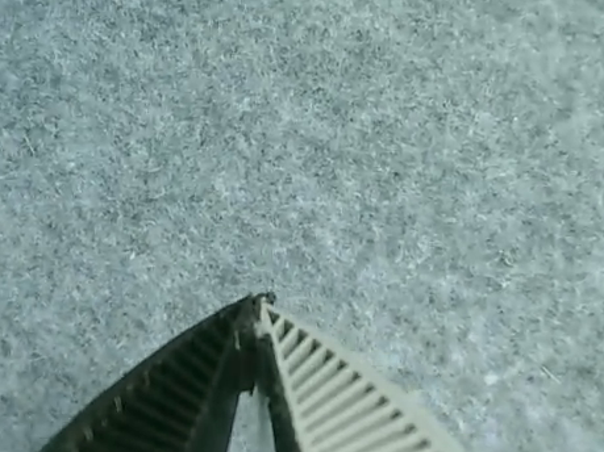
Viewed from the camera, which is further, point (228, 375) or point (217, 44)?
point (217, 44)

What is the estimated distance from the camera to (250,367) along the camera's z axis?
122 mm

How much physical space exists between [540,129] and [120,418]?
13.5 cm

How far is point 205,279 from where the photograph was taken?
0.563ft

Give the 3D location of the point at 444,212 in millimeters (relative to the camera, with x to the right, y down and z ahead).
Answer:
(40, -4, 170)

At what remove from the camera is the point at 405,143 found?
0.17 metres

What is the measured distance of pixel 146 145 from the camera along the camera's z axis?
0.17 m

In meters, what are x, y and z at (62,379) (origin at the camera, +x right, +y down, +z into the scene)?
(-0.071, 0.045, 0.173)

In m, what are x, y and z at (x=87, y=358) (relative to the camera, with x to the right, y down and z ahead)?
(-0.063, 0.039, 0.173)

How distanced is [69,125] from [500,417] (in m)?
0.15

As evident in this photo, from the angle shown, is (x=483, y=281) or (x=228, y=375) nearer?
(x=228, y=375)

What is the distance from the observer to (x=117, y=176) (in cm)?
17.2

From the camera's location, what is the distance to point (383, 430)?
0.09 m

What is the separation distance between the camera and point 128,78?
17.2cm

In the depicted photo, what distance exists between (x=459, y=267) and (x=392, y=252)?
0.063 ft

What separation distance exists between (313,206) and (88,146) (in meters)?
0.07

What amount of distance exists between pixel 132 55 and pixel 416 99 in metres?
0.08

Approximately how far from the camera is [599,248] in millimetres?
169

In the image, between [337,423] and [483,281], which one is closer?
[337,423]

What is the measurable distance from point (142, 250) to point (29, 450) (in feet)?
0.23

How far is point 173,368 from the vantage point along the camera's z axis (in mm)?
105
